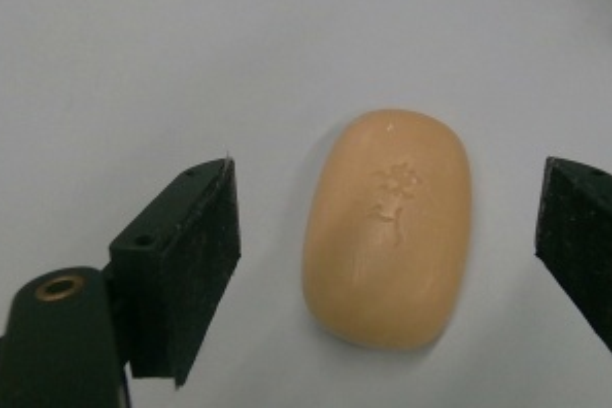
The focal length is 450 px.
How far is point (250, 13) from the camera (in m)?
0.233
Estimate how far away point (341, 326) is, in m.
0.146
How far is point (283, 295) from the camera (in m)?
0.165
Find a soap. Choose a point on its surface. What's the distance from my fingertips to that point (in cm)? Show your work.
Where the fingertips would meet: at (380, 190), depth: about 11.4 cm
Soap: at (386, 246), depth: about 14.9 cm
Forward = object depth - fingertip depth = 14.9 - 11.4 = 3.5 cm
Right of the fingertips: about 0.5 cm
Down from the fingertips: about 2.1 cm
Distance = sqrt(forward^2 + right^2 + down^2) = sqrt(3.5^2 + 0.5^2 + 2.1^2) = 4.1 cm
